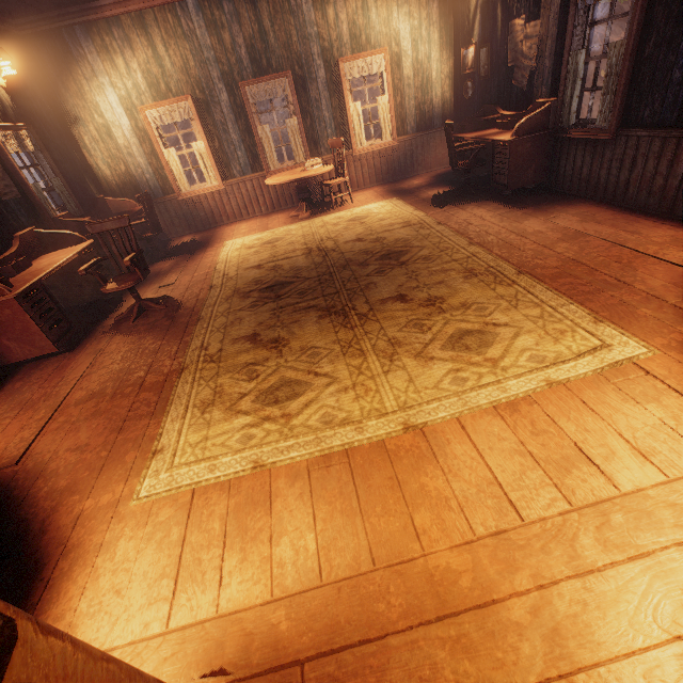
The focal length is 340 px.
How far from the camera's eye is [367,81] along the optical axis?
135 ft

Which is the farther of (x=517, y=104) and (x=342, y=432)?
(x=517, y=104)

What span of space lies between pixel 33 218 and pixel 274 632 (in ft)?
21.0

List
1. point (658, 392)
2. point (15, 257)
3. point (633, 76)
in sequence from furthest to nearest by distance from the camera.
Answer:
point (15, 257), point (633, 76), point (658, 392)

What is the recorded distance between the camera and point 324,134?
7461 millimetres

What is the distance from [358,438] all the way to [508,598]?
1056 millimetres

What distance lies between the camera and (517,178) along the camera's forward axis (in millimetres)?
5316

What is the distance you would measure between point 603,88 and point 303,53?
5.31 meters

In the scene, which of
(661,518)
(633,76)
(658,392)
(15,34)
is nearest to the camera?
(661,518)

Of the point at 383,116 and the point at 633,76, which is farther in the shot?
the point at 383,116

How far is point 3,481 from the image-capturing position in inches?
99.6

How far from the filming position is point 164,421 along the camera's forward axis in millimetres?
2676

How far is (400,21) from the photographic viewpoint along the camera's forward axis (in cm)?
667

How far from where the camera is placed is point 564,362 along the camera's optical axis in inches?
92.0

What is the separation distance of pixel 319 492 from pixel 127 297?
15.9ft

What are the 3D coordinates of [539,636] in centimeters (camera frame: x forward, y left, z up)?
(129, -74, -111)

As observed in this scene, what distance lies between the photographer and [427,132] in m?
7.77

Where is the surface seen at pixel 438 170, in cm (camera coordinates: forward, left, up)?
(820, -232, 411)

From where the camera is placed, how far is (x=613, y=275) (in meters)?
3.12

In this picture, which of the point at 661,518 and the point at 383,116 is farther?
the point at 383,116

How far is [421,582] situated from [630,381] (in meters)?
1.78

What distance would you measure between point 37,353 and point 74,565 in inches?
119

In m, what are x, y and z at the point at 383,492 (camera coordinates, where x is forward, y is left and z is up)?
(1.87, -0.23, -0.83)
